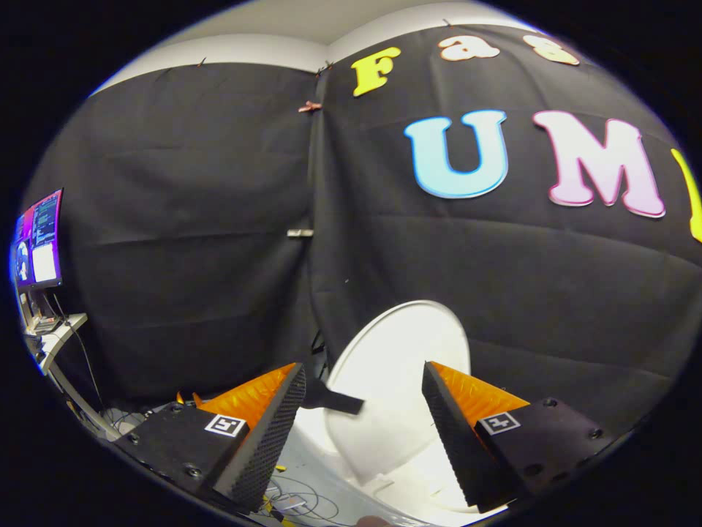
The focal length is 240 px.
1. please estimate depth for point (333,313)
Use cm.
The camera is 111.0cm from point (333,313).
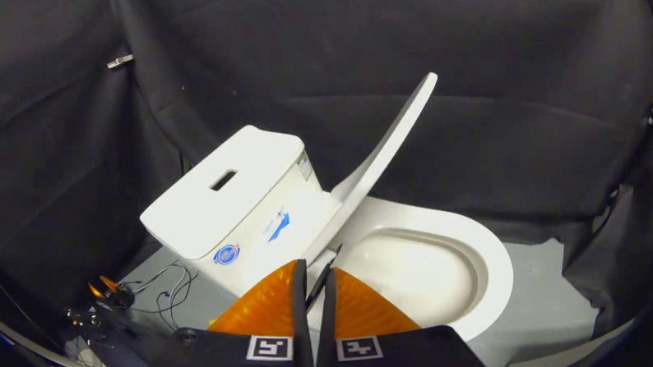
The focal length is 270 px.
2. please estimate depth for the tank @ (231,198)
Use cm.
The camera is 45.7cm from the tank @ (231,198).
